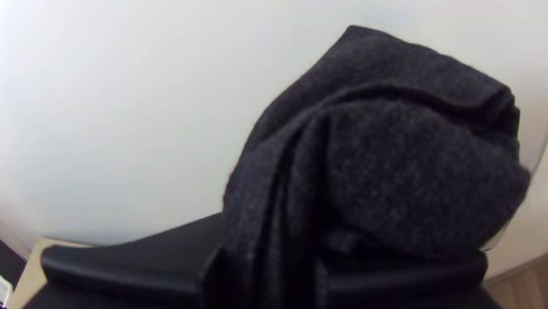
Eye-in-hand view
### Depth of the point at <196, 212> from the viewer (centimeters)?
Approximately 55.6 cm.

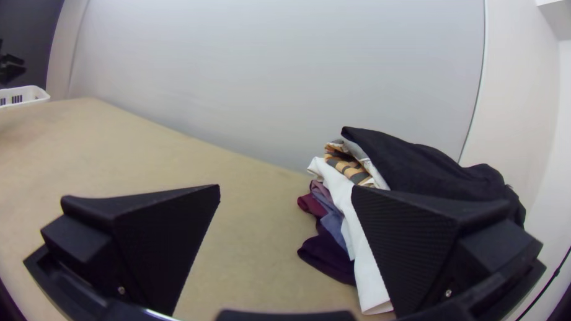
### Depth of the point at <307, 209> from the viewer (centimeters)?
Approximately 39.2 cm.

